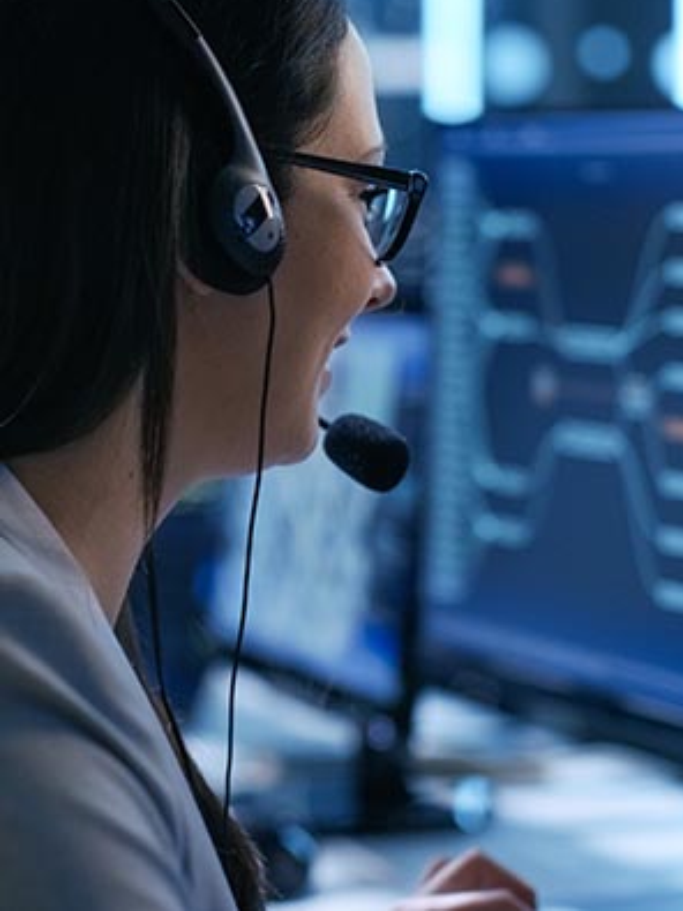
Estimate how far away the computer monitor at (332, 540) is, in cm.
225.5
